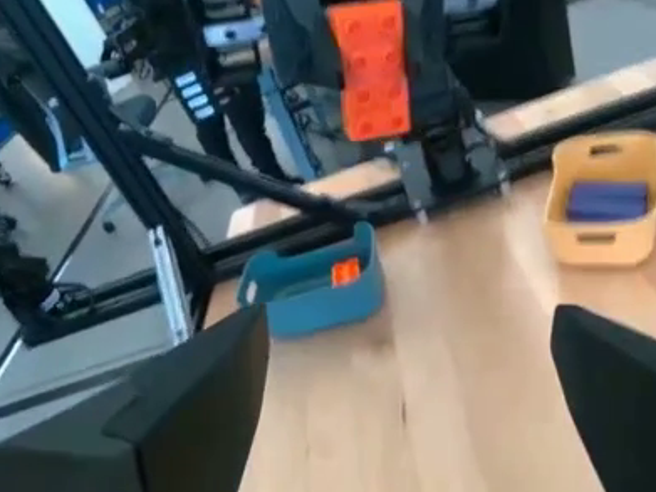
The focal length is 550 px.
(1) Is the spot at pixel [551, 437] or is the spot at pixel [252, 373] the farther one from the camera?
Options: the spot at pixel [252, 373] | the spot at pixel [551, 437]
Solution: the spot at pixel [551, 437]
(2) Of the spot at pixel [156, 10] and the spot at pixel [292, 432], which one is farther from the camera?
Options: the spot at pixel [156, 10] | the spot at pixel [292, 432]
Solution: the spot at pixel [156, 10]
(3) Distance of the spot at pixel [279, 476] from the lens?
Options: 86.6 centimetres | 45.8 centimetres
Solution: 45.8 centimetres
